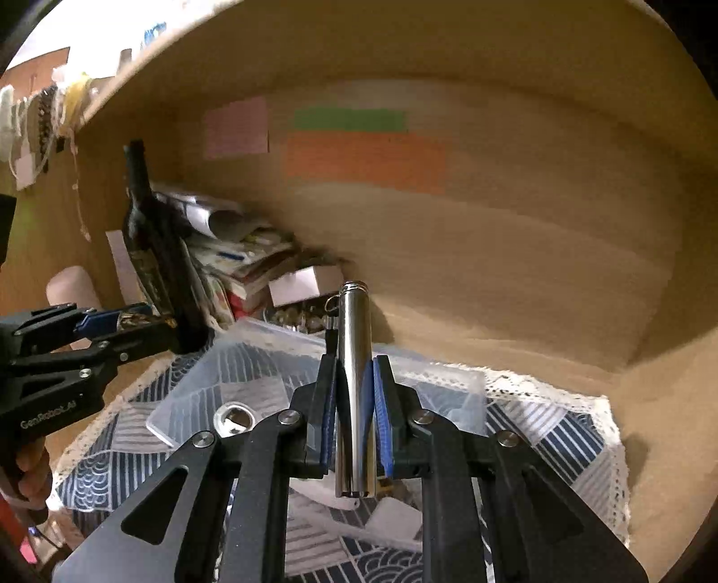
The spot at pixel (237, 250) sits 30.6cm from the camera.
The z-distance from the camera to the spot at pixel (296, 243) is 38.1cm.
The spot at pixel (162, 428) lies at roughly 22.7cm from the camera.
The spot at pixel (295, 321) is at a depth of 32.9cm.
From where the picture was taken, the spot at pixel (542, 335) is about 28.3cm away.
